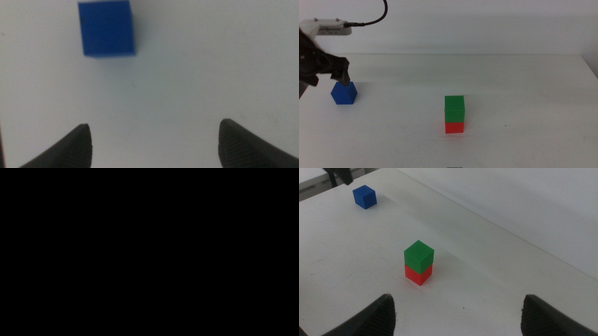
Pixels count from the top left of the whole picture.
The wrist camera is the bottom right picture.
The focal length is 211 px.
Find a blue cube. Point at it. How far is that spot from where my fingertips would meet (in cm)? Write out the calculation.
Where the fingertips would meet: at (460, 307), depth ≈ 11.9 cm
Blue cube: at (364, 196), depth ≈ 66.4 cm
Forward = object depth − fingertip depth = 66.4 − 11.9 = 54.5 cm
Right of the fingertips ≈ -26.9 cm
Down from the fingertips ≈ -20.3 cm
Distance = √(forward² + right² + down²) = √(54.5² + (-26.9)² + (-20.3)²) = 64.1 cm
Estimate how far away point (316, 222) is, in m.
0.64
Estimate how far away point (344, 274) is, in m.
0.54
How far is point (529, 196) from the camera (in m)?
0.62
